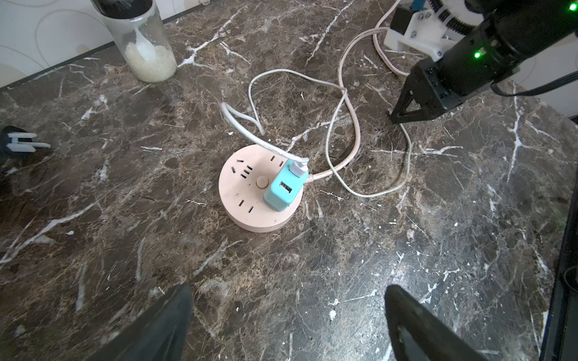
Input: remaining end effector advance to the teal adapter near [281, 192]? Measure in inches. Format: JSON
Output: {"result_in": 4.0}
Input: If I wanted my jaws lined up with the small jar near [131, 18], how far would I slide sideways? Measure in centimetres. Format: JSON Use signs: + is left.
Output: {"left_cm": 18.0}
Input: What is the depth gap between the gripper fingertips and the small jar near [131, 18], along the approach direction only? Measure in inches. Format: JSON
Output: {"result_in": 8.9}
